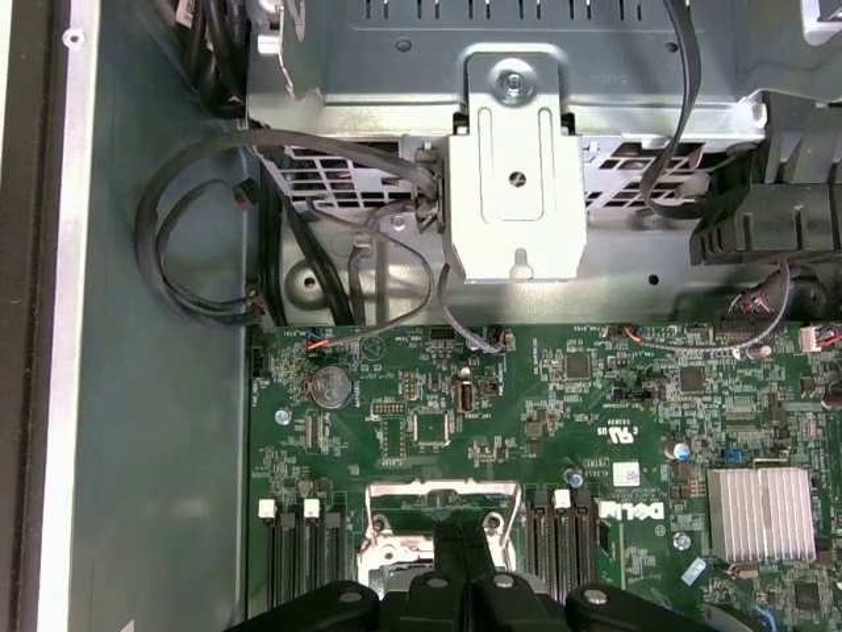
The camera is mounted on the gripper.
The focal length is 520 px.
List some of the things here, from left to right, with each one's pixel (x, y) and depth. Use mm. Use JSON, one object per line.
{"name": "black cable", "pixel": [151, 270], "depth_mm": 156}
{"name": "black cable", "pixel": [195, 52], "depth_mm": 177}
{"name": "black cable", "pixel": [225, 55], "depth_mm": 174}
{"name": "black cable", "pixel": [230, 311], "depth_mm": 209}
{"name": "black cable", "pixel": [238, 21], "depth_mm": 166}
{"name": "black cable", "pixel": [270, 204], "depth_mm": 275}
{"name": "black memory slot", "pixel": [286, 531], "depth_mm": 247}
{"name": "black cable", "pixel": [325, 273], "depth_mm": 274}
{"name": "black memory slot", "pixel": [336, 532], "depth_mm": 247}
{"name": "silver metal bracket", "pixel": [384, 554], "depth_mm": 244}
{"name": "silver metal bracket", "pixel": [516, 210], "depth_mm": 184}
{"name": "black memory slot", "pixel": [565, 523], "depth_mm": 249}
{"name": "black memory slot", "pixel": [586, 516], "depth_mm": 245}
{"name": "green circuit board", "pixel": [642, 428], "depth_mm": 259}
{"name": "black cable", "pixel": [688, 46], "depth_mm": 160}
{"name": "silver heat sink", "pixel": [762, 514], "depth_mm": 248}

